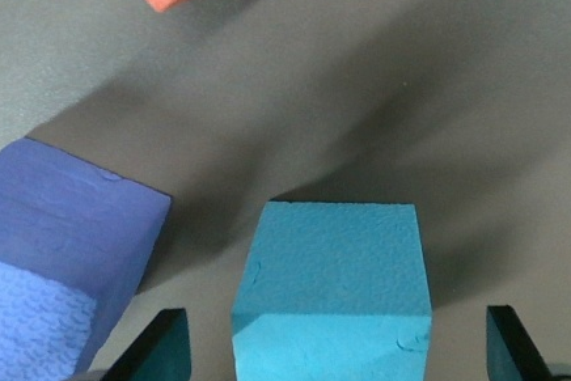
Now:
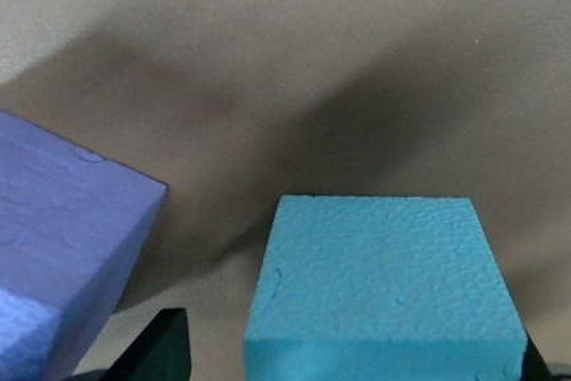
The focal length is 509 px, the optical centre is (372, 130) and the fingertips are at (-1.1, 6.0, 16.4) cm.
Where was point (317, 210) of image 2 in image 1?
[293, 214]
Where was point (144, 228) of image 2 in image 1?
[155, 230]
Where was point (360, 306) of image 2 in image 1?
[315, 291]
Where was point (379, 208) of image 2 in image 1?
[341, 213]
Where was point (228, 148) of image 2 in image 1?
[218, 168]
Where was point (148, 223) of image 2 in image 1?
[158, 226]
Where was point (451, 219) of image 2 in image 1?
[396, 222]
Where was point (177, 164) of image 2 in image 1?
[179, 180]
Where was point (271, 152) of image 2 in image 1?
[255, 169]
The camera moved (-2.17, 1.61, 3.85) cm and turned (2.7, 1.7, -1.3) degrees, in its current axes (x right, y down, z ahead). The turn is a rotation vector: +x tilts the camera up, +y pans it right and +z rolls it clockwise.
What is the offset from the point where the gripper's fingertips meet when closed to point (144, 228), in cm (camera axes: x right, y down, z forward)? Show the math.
Same point in image 1: (155, 230)
Lens distortion: small
With the camera's turn undone = (155, 230) rotated by (-2.7, -1.7, 1.3) degrees = (132, 251)
Parallax in y = 251 − 228 = 23 px
Pixels from centre = 251 − 130 = 121 px
Depth = (focal length × move down − pixels from centre × move ahead) / parallax = (509 × 1.61 − 121 × 3.85) / 23 = (819.49 − 465.85) / 23 = 353.64 / 23 = 15.4 cm
Right of the camera = (x − centre x) × depth / focal length = (144 − 372) × 15.4 / 509 = -6.9 cm
Down from the camera = (y − centre y) × depth / focal length = (228 − 130) × 15.4 / 509 = 3.0 cm
Offset = (right, down, depth) − fingertips = (-6.9, 3.0, 15.4) − (-1.1, 6.0, 16.4) = (-5.8, -3.0, -1.0) cm
Between the fingers? no
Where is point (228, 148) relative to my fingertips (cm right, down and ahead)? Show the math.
Same point in image 1: (218, 168)
Lens distortion: small
With the camera's turn undone = (218, 168) rotated by (-2.7, -1.7, 1.3) degrees = (200, 189)
Parallax in y = 189 − 148 = 41 px
Pixels from centre = 189 − 130 = 59 px
Depth = (focal length × move down − pixels from centre × move ahead) / parallax = (509 × 1.61 − 59 × 3.85) / 41 = (819.49 − 227.15) / 41 = 592.34 / 41 = 14.4 cm
Right of the camera = (x − centre x) × depth / focal length = (228 − 372) × 14.4 / 509 = -4.1 cm
Down from the camera = (y − centre y) × depth / focal length = (148 − 130) × 14.4 / 509 = 0.5 cm
Offset = (right, down, depth) − fingertips = (-4.1, 0.5, 14.4) − (-1.1, 6.0, 16.4) = (-3.0, -5.5, -2.0) cm
Between the fingers? no
